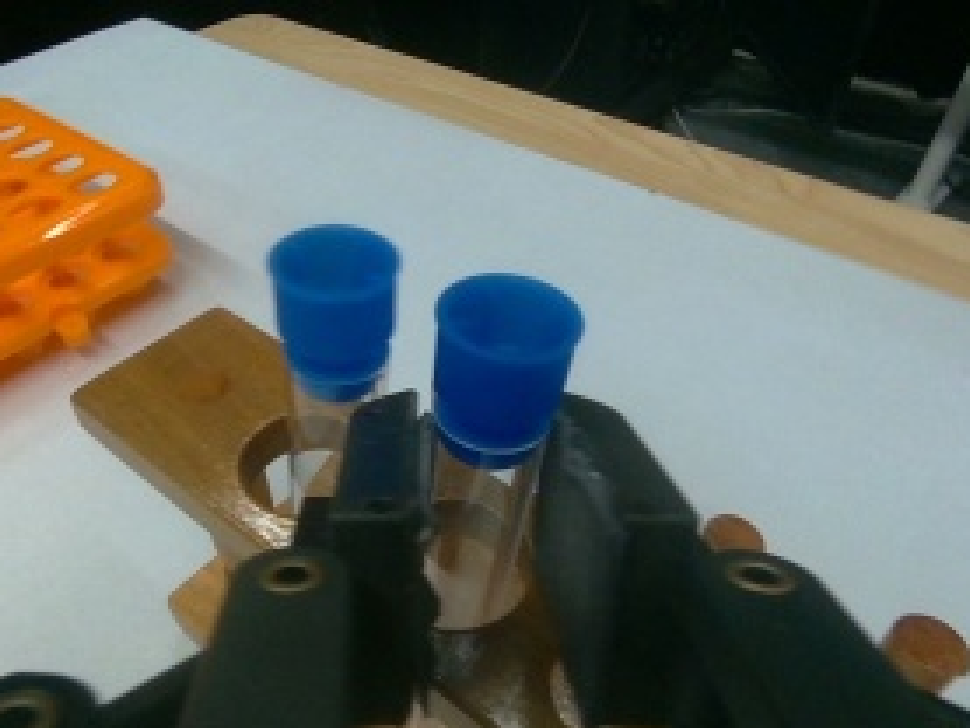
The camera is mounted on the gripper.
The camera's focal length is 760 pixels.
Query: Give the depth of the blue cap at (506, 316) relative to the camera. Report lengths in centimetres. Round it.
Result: Its depth is about 7 centimetres.
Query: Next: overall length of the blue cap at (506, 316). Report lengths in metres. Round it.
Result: My estimate is 0.02 metres.
